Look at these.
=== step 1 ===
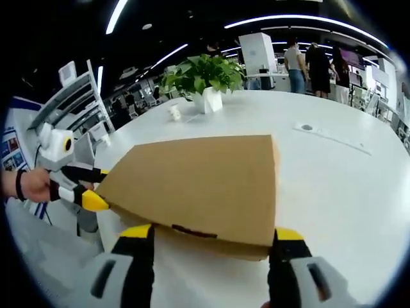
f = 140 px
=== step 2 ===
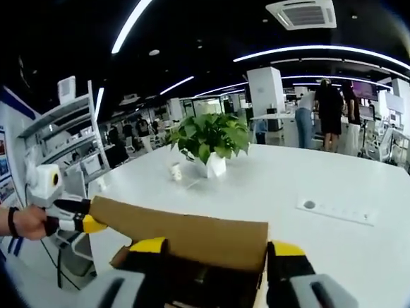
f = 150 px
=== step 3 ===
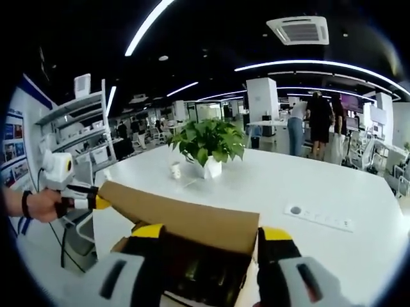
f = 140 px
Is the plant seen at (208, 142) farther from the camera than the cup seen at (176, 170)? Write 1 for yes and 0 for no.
0
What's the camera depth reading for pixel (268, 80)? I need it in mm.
4298 mm
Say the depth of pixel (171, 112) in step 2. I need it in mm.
6133 mm
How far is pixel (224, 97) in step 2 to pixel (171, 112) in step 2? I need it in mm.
2340 mm
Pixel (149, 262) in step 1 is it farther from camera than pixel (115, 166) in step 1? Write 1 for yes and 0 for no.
0
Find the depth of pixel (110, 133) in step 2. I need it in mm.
4811 mm
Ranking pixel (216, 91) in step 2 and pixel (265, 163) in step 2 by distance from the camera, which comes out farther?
Pixel (216, 91) in step 2
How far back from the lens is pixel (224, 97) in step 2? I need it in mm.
5925 mm
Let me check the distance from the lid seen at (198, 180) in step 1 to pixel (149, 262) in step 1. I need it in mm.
90 mm
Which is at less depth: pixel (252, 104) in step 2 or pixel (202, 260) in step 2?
Pixel (202, 260) in step 2
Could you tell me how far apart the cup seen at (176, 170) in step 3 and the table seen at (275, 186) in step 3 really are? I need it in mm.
516 mm
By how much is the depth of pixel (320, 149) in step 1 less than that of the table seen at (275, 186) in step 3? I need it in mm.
293 mm
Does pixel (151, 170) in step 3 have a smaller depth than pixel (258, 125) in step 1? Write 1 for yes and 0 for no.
0
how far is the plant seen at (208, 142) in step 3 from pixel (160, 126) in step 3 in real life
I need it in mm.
5249 mm
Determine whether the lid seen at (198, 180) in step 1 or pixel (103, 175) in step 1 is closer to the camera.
The lid seen at (198, 180) in step 1
